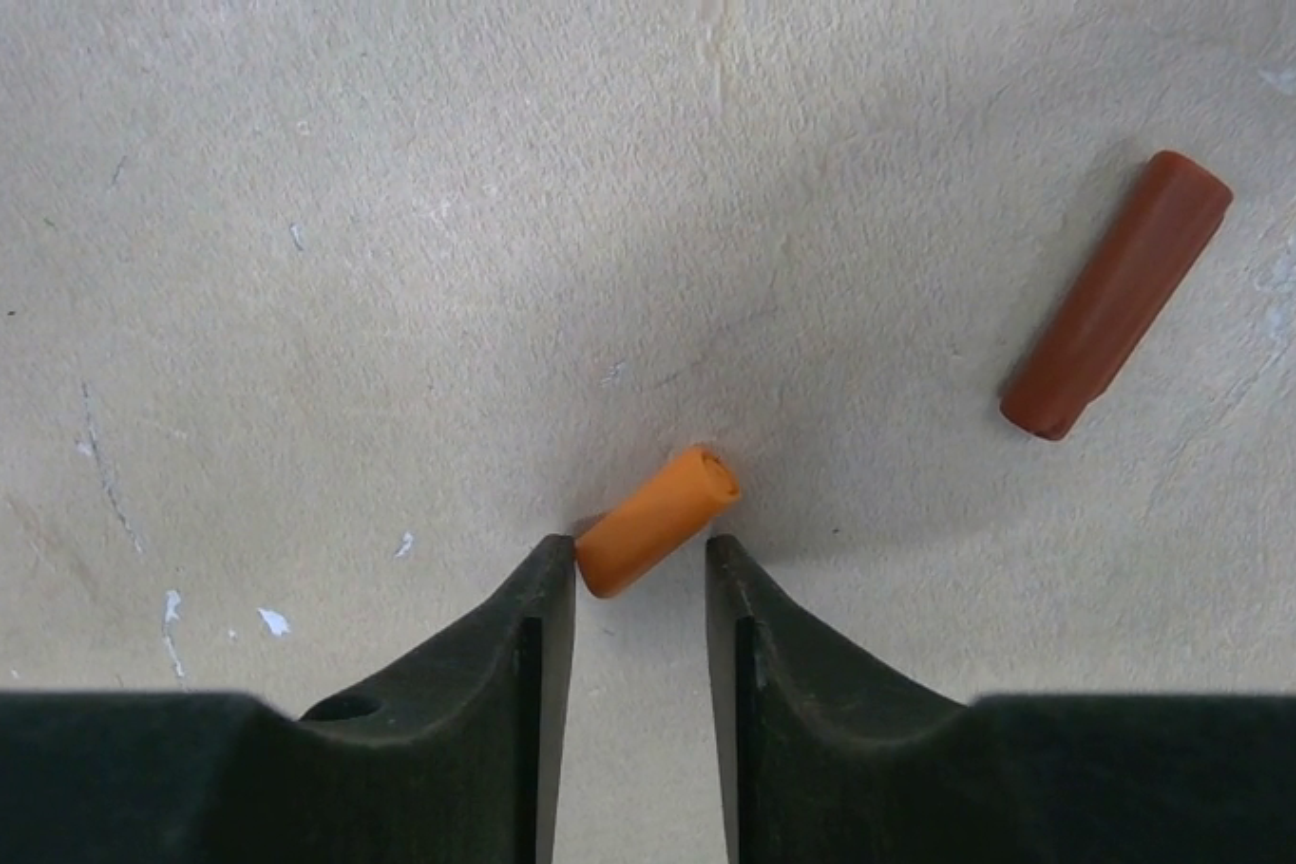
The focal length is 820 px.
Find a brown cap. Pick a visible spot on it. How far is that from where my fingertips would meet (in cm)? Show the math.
Where the fingertips would meet: pixel (639, 554), depth ≈ 15.0 cm
Brown cap: pixel (1179, 200), depth ≈ 10.8 cm
Forward = object depth − fingertip depth = 10.8 − 15.0 = -4.2 cm
Right of the fingertips ≈ 7.2 cm
Down from the fingertips ≈ -5.1 cm
Distance = √(forward² + right² + down²) = √((-4.2)² + 7.2² + (-5.1)²) = 9.8 cm
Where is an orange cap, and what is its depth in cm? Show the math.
Location: (690, 488)
Edges: (631, 496), (675, 548)
Span in pixels = √((675 − 631)² + (548 − 496)²) = 68 px
Actual span ≈ 1.2 cm
Distance = focal length × actual span ÷ span in pixels = 820 × 1.2 ÷ 68 = 14.5 cm
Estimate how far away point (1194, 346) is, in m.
0.127
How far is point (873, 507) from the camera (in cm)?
14.4
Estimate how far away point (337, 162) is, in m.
0.125
